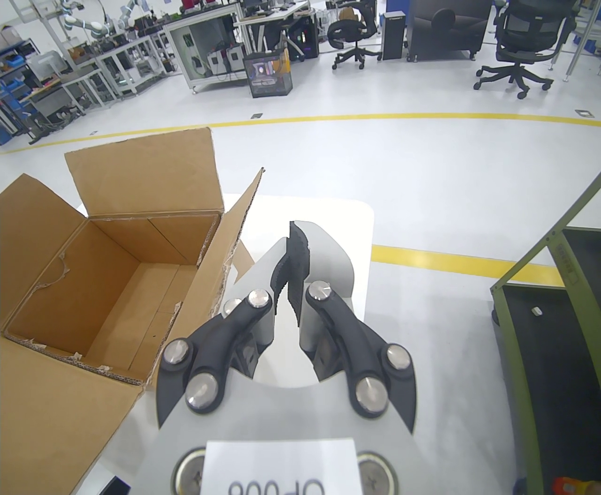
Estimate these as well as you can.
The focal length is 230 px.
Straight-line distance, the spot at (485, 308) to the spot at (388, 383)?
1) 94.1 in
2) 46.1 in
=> 2) 46.1 in
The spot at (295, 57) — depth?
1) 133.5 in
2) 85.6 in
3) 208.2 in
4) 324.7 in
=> 1) 133.5 in
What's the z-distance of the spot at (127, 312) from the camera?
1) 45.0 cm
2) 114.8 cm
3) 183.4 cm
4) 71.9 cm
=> 1) 45.0 cm
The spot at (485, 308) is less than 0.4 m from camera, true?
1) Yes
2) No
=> 2) No
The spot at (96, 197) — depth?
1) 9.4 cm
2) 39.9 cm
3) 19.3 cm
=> 2) 39.9 cm
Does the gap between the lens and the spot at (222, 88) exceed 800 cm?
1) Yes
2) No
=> 2) No
